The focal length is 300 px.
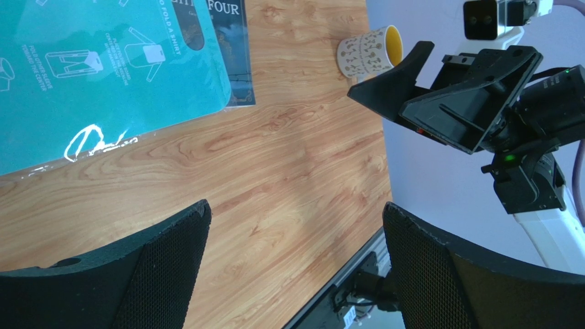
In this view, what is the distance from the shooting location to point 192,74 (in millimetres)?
390

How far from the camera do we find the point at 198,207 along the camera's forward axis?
0.430 feet

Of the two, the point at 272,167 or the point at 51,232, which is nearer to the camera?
the point at 51,232

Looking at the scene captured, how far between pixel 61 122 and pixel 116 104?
2.13 inches

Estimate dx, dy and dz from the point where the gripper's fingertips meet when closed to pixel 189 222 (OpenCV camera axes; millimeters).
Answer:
(-42, 3, -31)

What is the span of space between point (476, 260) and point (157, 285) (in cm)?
9.3

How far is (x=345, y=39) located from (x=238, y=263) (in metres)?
0.524

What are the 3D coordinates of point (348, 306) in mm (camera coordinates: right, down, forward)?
(123, 330, 703)

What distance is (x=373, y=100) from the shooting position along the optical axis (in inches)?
13.42

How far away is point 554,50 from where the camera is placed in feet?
2.051

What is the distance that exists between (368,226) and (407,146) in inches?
10.24

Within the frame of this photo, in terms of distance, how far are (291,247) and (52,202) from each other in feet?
1.239

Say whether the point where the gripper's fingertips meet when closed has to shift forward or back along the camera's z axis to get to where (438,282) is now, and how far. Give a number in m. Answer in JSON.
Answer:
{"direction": "back", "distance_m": 0.061}

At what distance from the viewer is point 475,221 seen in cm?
82.0

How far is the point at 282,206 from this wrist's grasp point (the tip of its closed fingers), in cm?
40.1

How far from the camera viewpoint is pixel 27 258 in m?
0.287

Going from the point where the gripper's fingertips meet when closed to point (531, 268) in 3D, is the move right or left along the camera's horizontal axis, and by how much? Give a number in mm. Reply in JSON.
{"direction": "right", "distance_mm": 58}

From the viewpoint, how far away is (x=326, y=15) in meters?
0.634

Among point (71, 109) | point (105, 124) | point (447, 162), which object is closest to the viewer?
point (71, 109)

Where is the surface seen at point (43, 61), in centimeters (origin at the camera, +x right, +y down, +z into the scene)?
(-23.9, -10.0, 27.7)

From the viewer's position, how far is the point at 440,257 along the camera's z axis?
0.287 feet

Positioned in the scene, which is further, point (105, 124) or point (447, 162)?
point (447, 162)

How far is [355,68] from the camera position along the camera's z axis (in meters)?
0.654

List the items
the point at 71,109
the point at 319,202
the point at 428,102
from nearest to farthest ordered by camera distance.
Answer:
the point at 428,102 → the point at 71,109 → the point at 319,202

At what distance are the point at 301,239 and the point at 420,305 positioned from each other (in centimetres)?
49.7

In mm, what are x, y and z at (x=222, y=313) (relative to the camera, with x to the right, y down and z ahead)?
(-114, 224, 454)
